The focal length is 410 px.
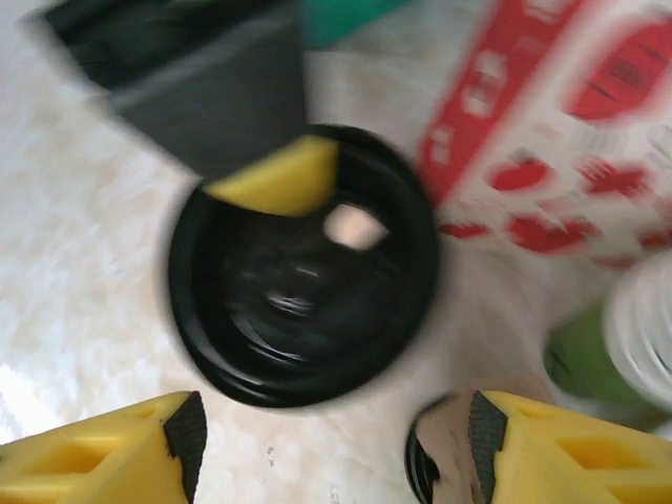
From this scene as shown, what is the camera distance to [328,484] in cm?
28.3

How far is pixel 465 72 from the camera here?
28.9 centimetres

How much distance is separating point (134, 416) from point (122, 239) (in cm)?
28.8

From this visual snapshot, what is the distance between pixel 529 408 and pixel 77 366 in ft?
1.014

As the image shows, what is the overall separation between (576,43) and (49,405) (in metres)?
0.373

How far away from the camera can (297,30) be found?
0.317ft

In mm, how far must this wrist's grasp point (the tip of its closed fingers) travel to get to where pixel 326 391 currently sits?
19

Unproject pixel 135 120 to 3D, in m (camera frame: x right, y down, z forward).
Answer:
(-0.051, -0.034, 0.103)

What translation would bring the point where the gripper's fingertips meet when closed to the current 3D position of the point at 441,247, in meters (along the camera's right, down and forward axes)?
(0.030, -0.038, 0.028)

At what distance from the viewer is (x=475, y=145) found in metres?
0.262

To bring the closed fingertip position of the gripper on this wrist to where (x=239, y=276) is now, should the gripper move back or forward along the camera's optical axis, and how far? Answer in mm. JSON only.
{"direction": "forward", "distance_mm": 53}

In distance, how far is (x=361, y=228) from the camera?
0.140 meters

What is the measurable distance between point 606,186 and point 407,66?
0.260 meters

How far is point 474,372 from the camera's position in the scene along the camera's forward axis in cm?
32.7

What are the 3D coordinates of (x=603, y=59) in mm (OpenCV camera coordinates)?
(122, -90, 187)

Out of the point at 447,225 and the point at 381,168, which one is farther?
the point at 447,225

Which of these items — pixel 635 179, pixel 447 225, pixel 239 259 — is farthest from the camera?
pixel 447 225

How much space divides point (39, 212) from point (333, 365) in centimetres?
32.8

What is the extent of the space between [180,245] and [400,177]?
0.076 meters

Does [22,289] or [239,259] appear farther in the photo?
[22,289]

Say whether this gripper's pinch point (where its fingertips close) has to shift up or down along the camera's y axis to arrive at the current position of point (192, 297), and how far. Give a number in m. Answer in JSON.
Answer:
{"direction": "up", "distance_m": 0.022}

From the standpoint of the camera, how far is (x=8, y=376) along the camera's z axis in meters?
0.282

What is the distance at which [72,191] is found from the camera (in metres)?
0.341

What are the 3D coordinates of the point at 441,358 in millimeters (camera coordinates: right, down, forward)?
(83, 81, 327)

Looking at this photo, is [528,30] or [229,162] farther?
[528,30]

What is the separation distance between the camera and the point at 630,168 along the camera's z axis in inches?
9.82

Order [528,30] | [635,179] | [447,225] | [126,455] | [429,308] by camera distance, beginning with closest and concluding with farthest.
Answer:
1. [126,455]
2. [429,308]
3. [528,30]
4. [635,179]
5. [447,225]
